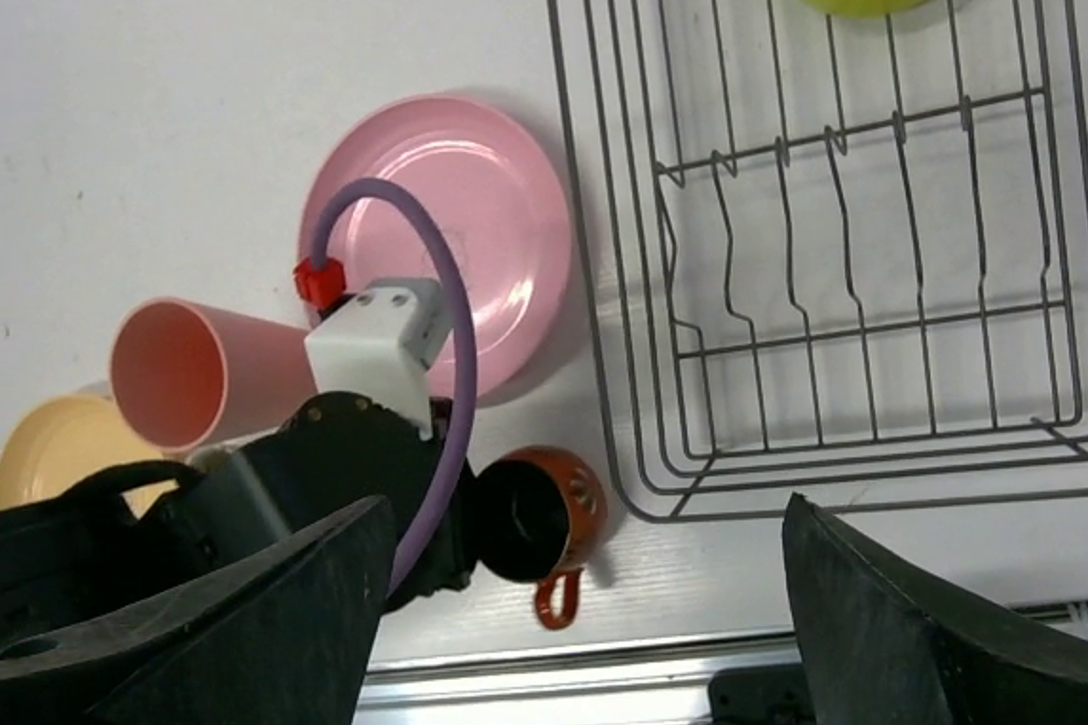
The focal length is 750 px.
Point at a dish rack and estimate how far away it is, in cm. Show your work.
Pixel: (876, 293)
Opposite edges: (865, 22), (899, 507)
Apparent size = sqrt((899 - 865)**2 + (507 - 22)**2) = 486 px
Physical size ~ 27.7 cm
Distance from the camera = focal length * physical size / apparent size = 750 * 27.7 / 486 = 42.7 cm
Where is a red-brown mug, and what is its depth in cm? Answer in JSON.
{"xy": [544, 517], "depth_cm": 47.3}
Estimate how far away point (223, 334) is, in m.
0.413
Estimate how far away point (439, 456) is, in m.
0.281
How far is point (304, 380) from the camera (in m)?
0.481
